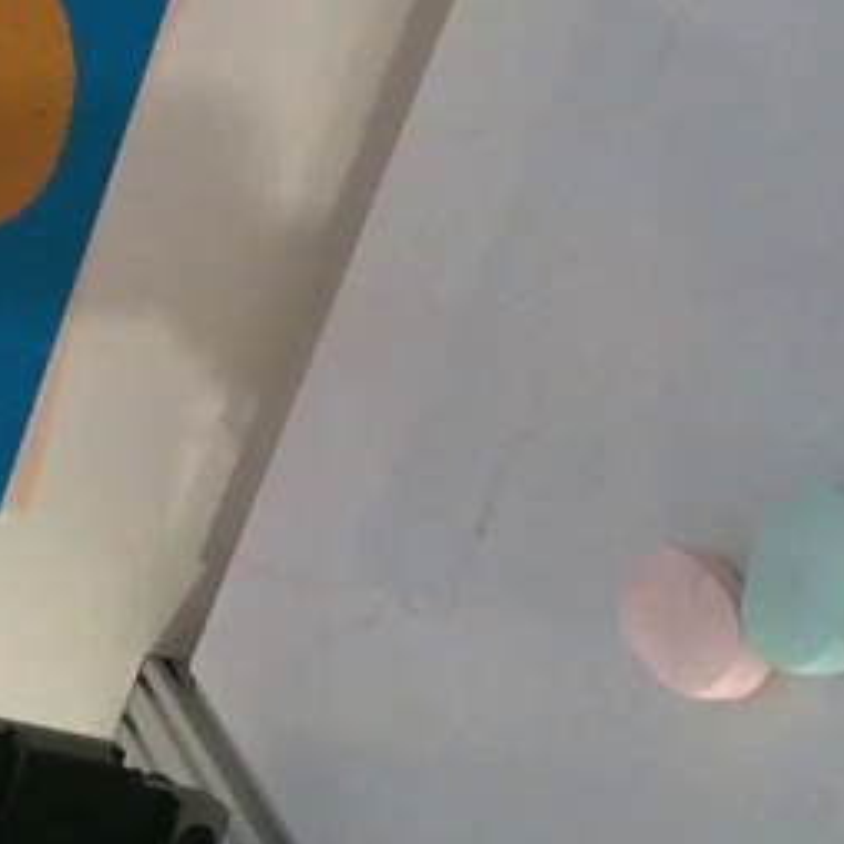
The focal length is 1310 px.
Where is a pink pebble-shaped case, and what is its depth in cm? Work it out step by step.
Pixel: (682, 626)
Endpoints: (657, 552), (715, 700)
Size in the image = √((715 − 657)² + (700 − 552)²) = 159 px
Actual size ≈ 5.5 cm
Depth = focal length × actual size ÷ size in the image = 1310 × 5.5 ÷ 159 = 45.3 cm
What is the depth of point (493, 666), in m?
0.559
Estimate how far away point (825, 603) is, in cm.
39.5
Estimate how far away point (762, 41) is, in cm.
49.3
